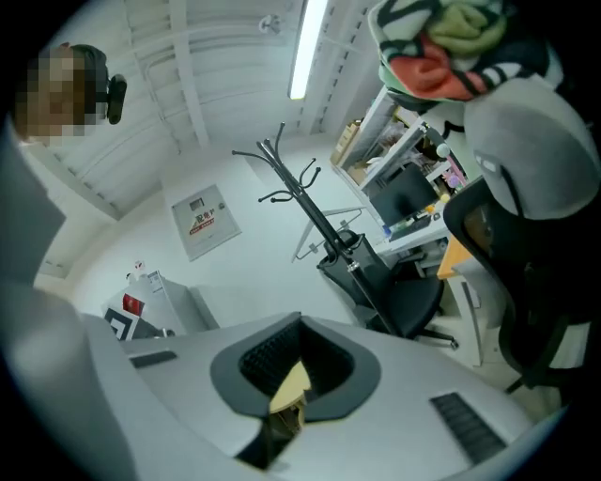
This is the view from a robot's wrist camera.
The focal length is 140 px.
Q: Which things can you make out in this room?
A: I can see a black coat rack, office chairs, a desk with a monitor, shelves, a poster on the wall, a ceiling light, and a patterned bundle at the upper right.
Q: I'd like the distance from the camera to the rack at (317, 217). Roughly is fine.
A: Approximately 58 centimeters.
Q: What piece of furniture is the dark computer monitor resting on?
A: The monitor is on a white desk.
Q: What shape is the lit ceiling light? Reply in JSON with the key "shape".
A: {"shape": "long thin rectangle"}
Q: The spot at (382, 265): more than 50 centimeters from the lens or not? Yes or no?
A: Yes.
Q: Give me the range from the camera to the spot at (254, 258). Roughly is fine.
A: Approximately 107 centimeters.
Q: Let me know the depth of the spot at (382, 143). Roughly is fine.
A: Approximately 167 centimeters.
